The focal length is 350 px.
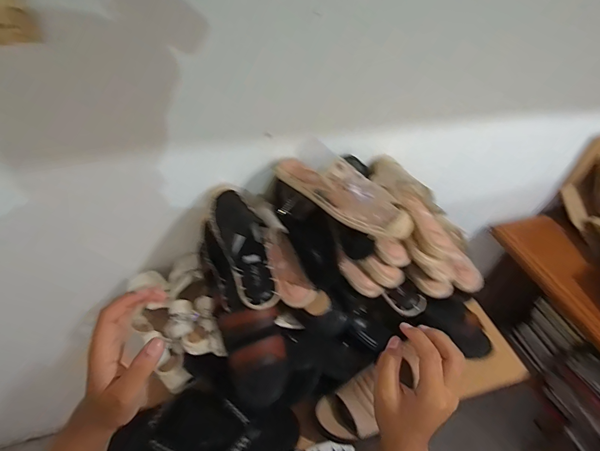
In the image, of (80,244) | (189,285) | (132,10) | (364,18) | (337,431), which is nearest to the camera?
(132,10)

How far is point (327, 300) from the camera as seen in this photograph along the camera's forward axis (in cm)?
64.0

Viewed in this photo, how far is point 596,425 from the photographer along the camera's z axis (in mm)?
1286

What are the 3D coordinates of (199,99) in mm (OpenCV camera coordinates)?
(-168, -211, 588)

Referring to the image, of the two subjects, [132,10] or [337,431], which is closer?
[132,10]

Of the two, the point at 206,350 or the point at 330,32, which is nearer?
the point at 330,32

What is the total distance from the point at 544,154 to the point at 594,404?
96.7 centimetres

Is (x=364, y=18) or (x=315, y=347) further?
(x=315, y=347)

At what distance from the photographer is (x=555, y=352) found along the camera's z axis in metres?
1.437

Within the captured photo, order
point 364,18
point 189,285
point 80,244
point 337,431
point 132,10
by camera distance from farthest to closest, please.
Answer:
point 80,244 → point 189,285 → point 337,431 → point 364,18 → point 132,10

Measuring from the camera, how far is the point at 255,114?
2.061 ft

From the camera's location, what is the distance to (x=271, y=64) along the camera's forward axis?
58.0 centimetres

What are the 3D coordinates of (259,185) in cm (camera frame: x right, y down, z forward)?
(-8.6, -8.5, 74.8)

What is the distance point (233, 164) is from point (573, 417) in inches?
63.88

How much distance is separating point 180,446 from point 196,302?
9.60 inches

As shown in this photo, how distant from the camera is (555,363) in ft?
4.649

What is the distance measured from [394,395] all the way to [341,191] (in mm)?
361

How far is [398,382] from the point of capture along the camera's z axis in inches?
12.79

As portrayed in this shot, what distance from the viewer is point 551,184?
108.9cm

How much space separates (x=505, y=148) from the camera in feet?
3.437

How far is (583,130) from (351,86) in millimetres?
773

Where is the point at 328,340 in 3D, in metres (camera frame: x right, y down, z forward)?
(0.056, 0.222, 0.679)

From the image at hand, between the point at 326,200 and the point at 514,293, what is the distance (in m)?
1.511
